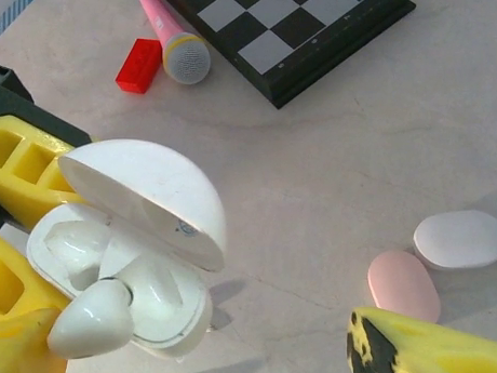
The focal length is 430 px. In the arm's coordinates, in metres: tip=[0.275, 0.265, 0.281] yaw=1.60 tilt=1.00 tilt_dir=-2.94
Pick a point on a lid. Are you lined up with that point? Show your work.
Lid: pixel (145, 201)
Where the gripper would land if it went straight down: (205, 330)
Offset right in the picture: about -0.008 m
Offset up in the picture: about 0.024 m
Picture right, in the arm's axes = (cos(yaw), sin(yaw)) = (cos(1.60), sin(1.60)) = (-0.029, 1.000)
Picture up, in the arm's axes = (-sin(yaw), cos(yaw)) = (-1.000, -0.029)
Move = offset right * picture right + offset up * picture up = -0.008 * (-0.029, 1.000) + 0.024 * (-1.000, -0.029) = (-0.024, -0.009) m
Target = tip + move = (0.275, 0.265) + (-0.024, -0.009) = (0.251, 0.256) m
Distance to move = sqrt((-0.024)^2 + (-0.009)^2) = 0.026 m
Lined up (within 0.02 m)? 0.026 >= 0.02, so no
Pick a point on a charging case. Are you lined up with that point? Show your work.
Charging case: pixel (166, 315)
Where the gripper would land if it went straight down: (205, 330)
Offset right in the picture: about -0.007 m
Offset up in the picture: about 0.003 m
Picture right, in the arm's axes = (cos(yaw), sin(yaw)) = (cos(1.60), sin(1.60)) = (-0.029, 1.000)
Picture up, in the arm's axes = (-sin(yaw), cos(yaw)) = (-1.000, -0.029)
Move = offset right * picture right + offset up * picture up = -0.007 * (-0.029, 1.000) + 0.003 * (-1.000, -0.029) = (-0.003, -0.007) m
Target = tip + move = (0.275, 0.265) + (-0.003, -0.007) = (0.272, 0.258) m
Distance to move = sqrt((-0.003)^2 + (-0.007)^2) = 0.008 m
Lined up (within 0.02 m)? 0.008 < 0.02, so yes
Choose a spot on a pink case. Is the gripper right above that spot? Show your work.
Pink case: pixel (403, 285)
Where the gripper would land if it went straight down: (205, 330)
Offset right in the picture: about 0.082 m
Offset up in the picture: about 0.062 m
Picture right, in the arm's axes = (cos(yaw), sin(yaw)) = (cos(1.60), sin(1.60)) = (-0.029, 1.000)
Picture up, in the arm's axes = (-sin(yaw), cos(yaw)) = (-1.000, -0.029)
Move = offset right * picture right + offset up * picture up = 0.082 * (-0.029, 1.000) + 0.062 * (-1.000, -0.029) = (-0.064, 0.080) m
Target = tip + move = (0.275, 0.265) + (-0.064, 0.080) = (0.211, 0.345) m
Distance to move = sqrt((-0.064)^2 + 0.080^2) = 0.102 m
Lined up (within 0.02 m)? 0.102 >= 0.02, so no
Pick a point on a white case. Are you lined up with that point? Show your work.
White case: pixel (460, 238)
Where the gripper would land if it went straight down: (205, 330)
Offset right in the picture: about 0.128 m
Offset up in the picture: about 0.091 m
Picture right, in the arm's axes = (cos(yaw), sin(yaw)) = (cos(1.60), sin(1.60)) = (-0.029, 1.000)
Picture up, in the arm's axes = (-sin(yaw), cos(yaw)) = (-1.000, -0.029)
Move = offset right * picture right + offset up * picture up = 0.128 * (-0.029, 1.000) + 0.091 * (-1.000, -0.029) = (-0.095, 0.125) m
Target = tip + move = (0.275, 0.265) + (-0.095, 0.125) = (0.180, 0.390) m
Distance to move = sqrt((-0.095)^2 + 0.125^2) = 0.157 m
Lined up (within 0.02 m)? 0.157 >= 0.02, so no
